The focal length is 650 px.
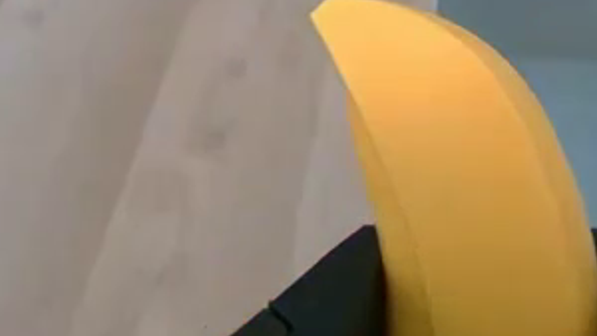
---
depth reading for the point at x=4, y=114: 41 cm
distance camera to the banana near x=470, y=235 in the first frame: 8 cm
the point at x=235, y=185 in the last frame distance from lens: 34 cm
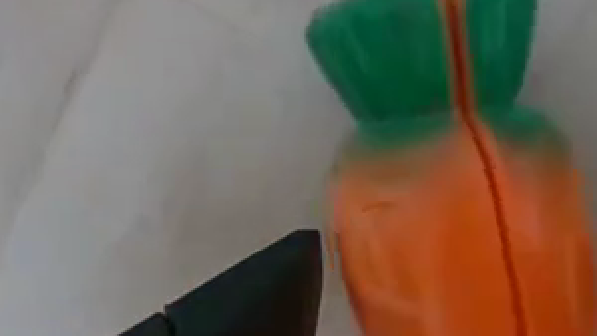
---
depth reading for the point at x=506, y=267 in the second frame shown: 9 cm
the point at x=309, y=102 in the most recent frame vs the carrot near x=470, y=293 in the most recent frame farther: the point at x=309, y=102 in the most recent frame
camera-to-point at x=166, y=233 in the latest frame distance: 13 cm
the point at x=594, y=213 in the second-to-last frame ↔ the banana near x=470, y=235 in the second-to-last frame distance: 23 cm
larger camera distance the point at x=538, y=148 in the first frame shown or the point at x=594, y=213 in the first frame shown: the point at x=594, y=213 in the first frame shown
